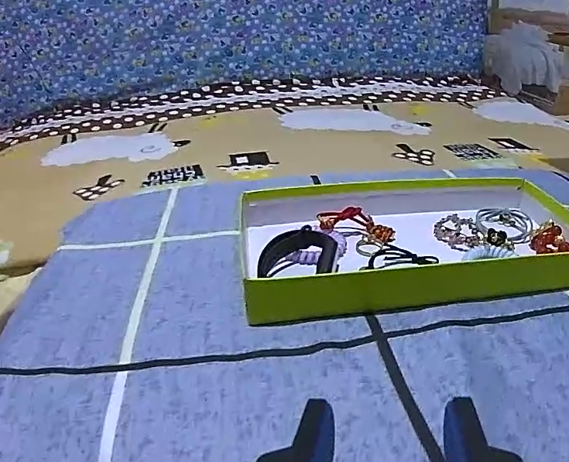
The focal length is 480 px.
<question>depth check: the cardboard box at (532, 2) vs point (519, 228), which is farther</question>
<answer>The cardboard box at (532, 2) sits farther back.</answer>
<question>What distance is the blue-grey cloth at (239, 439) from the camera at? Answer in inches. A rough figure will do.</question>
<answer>Roughly 8 in from the viewpoint.</answer>
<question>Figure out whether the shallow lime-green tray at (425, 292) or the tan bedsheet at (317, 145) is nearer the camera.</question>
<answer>That would be the shallow lime-green tray.</answer>
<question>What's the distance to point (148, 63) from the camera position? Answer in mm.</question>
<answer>The depth is 1366 mm.</answer>
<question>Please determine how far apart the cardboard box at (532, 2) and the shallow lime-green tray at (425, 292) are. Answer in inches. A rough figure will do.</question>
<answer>Somewhere around 53 in.</answer>
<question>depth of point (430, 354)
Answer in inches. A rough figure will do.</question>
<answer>About 10 in from the camera.</answer>
